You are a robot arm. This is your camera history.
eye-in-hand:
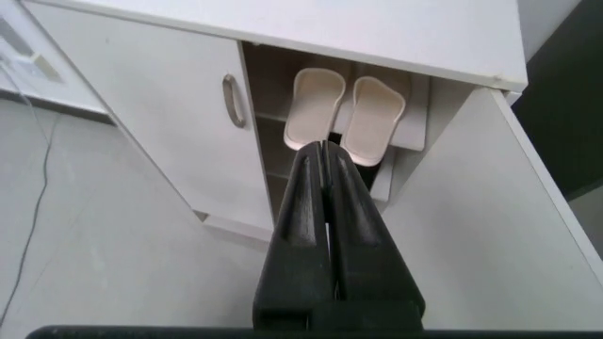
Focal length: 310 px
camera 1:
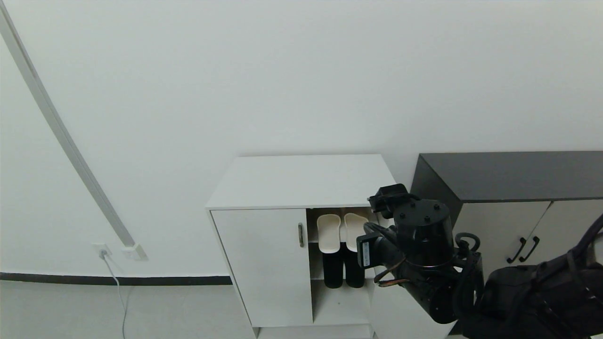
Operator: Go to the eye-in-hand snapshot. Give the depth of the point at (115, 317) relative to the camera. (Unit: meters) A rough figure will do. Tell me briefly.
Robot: 0.92 m.
